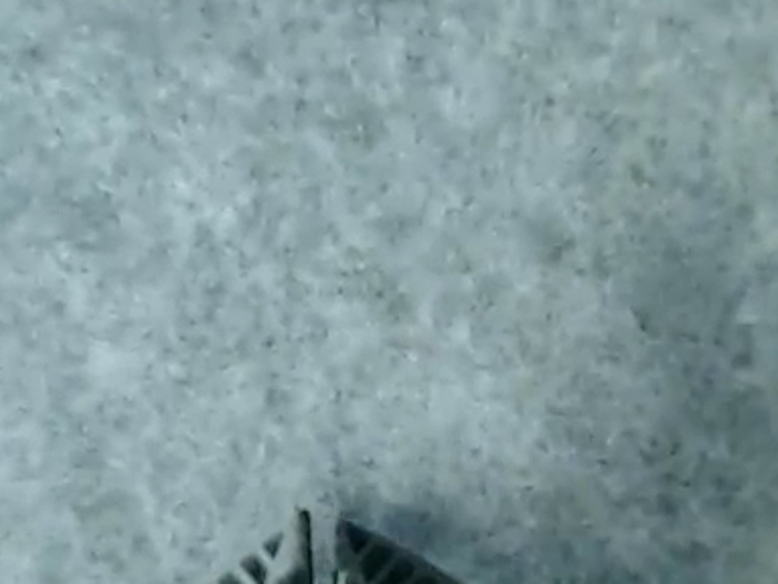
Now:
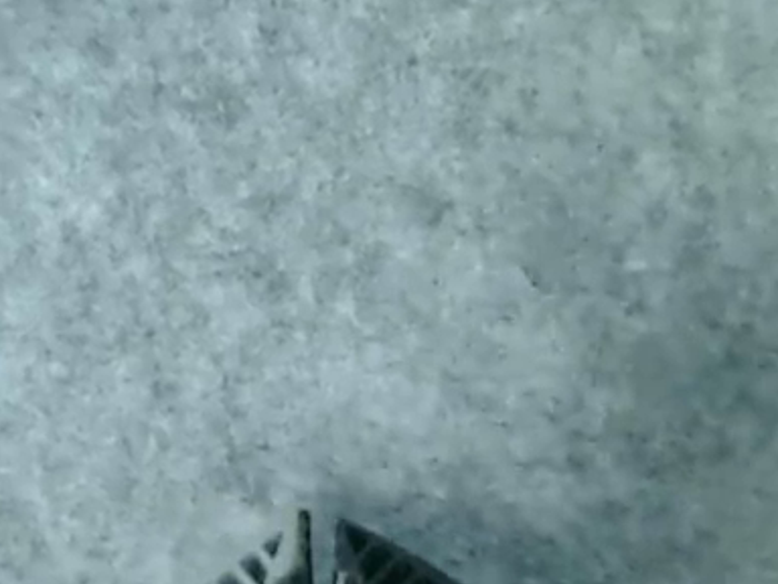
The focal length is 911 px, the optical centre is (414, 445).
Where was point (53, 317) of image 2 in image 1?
[177, 317]
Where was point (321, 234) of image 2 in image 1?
[445, 258]
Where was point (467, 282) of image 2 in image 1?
[582, 318]
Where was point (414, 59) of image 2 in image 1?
[553, 96]
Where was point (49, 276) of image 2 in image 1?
[177, 277]
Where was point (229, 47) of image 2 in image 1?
[375, 69]
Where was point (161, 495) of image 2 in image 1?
[263, 501]
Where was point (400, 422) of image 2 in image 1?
[503, 451]
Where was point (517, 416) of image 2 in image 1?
[619, 455]
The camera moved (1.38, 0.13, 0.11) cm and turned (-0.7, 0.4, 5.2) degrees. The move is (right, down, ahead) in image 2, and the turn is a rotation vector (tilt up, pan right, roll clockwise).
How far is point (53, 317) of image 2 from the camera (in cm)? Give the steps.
Match in image 1: (177, 317)
Lens distortion: small
Corrected for the turn = (177, 317) rotated by (0.7, -0.4, -5.2) degrees = (159, 328)
Parallax in x = 159 − 53 = 106 px
Pixels from centre = 159 − 414 = -255 px
Depth = (focal length × move right − pixels from centre × move ahead) ÷ parallax = (911 × 1.38 − (-255) × 0.11) ÷ 106 = (1257.18 − (-28.05)) ÷ 106 = 1285.23 ÷ 106 = 12.1 cm
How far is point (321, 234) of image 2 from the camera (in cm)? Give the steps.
Match in image 1: (445, 258)
Lens distortion: small
Corrected for the turn = (445, 258) rotated by (0.7, -0.4, -5.2) degrees = (421, 245)
Parallax in x = 421 − 321 = 100 px
Pixels from centre = 421 − 414 = 7 px
Depth = (focal length × move right − pixels from centre × move ahead) ÷ parallax = (911 × 1.38 − 7 × 0.11) ÷ 100 = (1257.18 − 0.77) ÷ 100 = 1256.41 ÷ 100 = 12.6 cm
